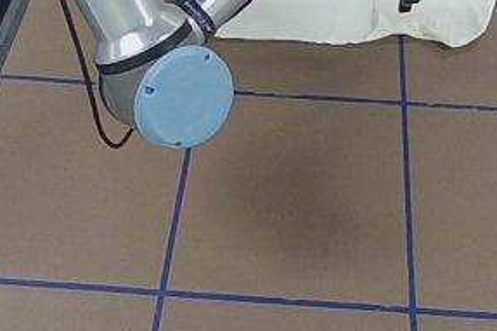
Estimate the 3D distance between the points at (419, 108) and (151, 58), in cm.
68.3
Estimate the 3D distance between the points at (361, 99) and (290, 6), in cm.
28.3
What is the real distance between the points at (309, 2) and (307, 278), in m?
0.61
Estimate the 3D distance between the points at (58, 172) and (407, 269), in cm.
63.4
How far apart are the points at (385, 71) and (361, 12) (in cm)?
16.3
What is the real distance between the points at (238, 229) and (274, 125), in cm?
21.8
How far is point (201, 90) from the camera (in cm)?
70.4
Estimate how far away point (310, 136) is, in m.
1.19
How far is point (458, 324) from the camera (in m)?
0.99
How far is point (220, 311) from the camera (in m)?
1.00
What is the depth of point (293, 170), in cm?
114.8
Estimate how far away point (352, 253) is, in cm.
105.7
